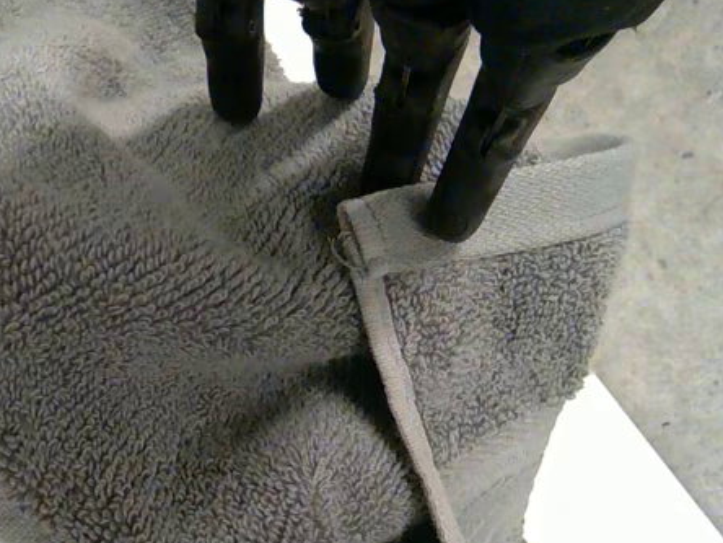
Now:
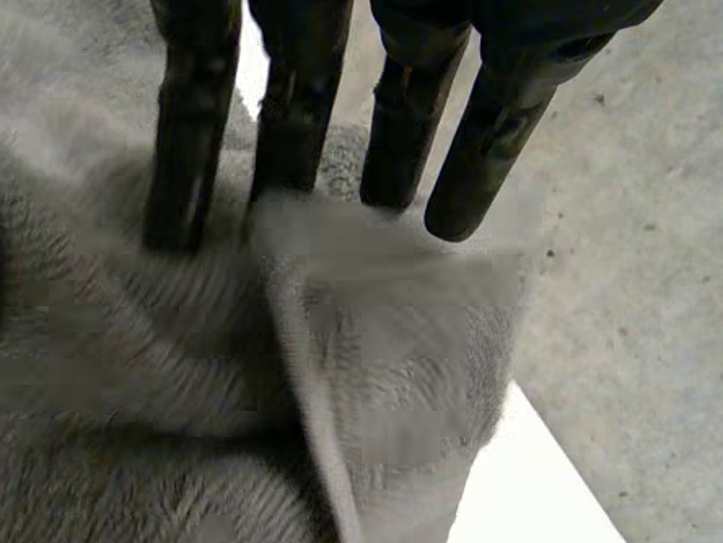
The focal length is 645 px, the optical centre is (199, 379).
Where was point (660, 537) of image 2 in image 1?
[704, 463]
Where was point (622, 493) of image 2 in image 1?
[665, 422]
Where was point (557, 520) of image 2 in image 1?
[604, 454]
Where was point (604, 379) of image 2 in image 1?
[644, 312]
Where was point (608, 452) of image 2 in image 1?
[649, 384]
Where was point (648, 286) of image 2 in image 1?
[687, 215]
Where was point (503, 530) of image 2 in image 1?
[554, 468]
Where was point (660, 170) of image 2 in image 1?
[698, 95]
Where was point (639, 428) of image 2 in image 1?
[680, 358]
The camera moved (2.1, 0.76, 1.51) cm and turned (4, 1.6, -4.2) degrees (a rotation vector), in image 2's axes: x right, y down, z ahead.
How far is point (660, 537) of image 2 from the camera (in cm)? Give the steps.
Same point in image 1: (704, 463)
Lens distortion: too large to triangulate
Depth by eye ~ 47.8 cm
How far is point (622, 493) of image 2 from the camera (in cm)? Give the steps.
Same point in image 1: (665, 422)
Lens distortion: small
Without the rotation = (665, 422) rotated by (-4, -1.6, 4.2) degrees = (636, 499)
Parallax in x = 636 - 622 = 14 px
Pixels from centre = 636 - 199 = 437 px
Depth = (focal length * move right - pixels from centre * move ahead) / parallax = (645 * 2.1 - 437 * 1.51) / 14 = (1354.5 - 659.87) / 14 = 694.63 / 14 = 49.6 cm
